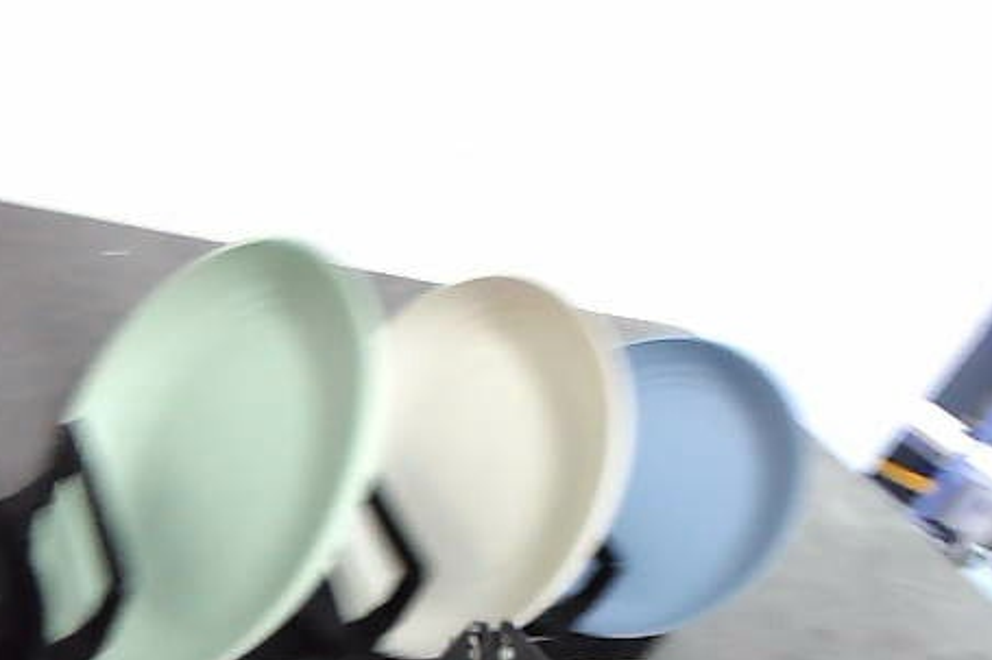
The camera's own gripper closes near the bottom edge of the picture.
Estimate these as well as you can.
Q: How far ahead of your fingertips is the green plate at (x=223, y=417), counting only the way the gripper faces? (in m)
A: 0.30 metres
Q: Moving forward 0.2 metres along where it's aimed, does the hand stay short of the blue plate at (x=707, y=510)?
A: yep
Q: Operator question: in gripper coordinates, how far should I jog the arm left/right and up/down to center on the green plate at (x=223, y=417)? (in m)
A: 0.12 metres to the left, 0.06 metres down
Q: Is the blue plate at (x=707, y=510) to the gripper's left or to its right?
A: right
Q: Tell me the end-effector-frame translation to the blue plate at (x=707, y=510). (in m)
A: 0.12 metres to the right, 0.15 metres down, 0.40 metres forward
